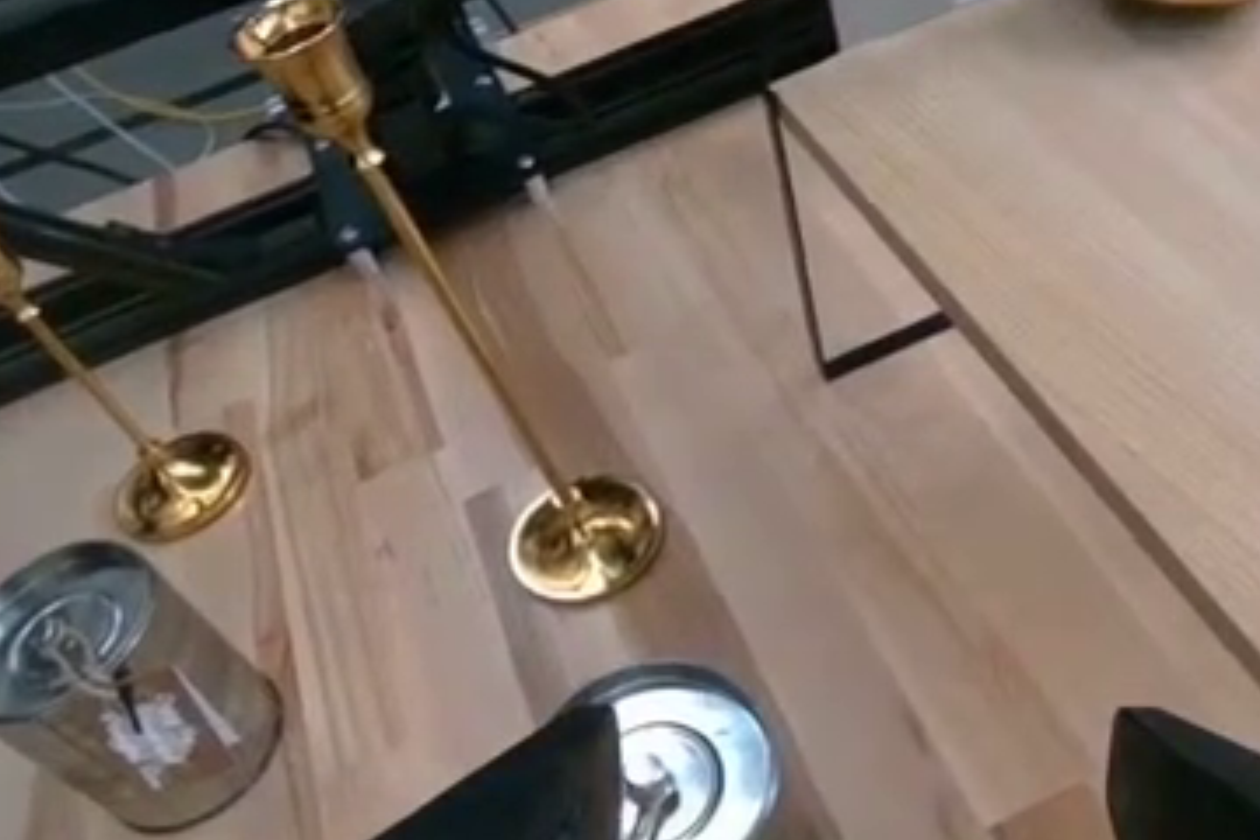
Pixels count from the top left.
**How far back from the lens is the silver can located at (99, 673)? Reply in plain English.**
The camera is 38.0 cm from the silver can located at (99, 673).

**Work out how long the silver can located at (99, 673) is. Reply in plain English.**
It measures roughly 11.3 cm.

